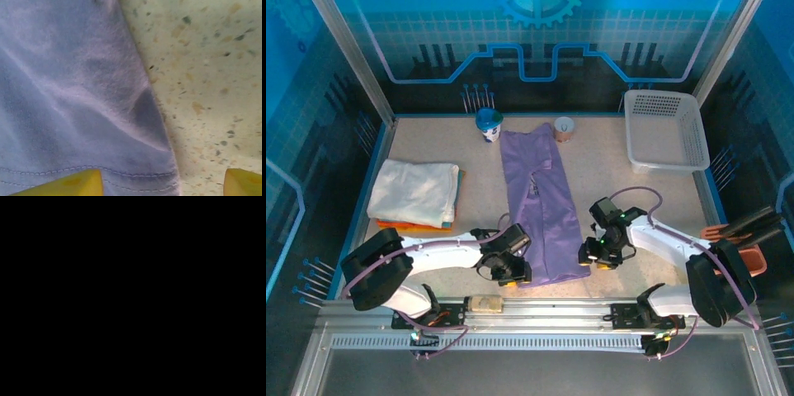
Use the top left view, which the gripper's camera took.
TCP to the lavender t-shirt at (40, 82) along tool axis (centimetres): 2.1
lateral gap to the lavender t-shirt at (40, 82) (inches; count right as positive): -1.9
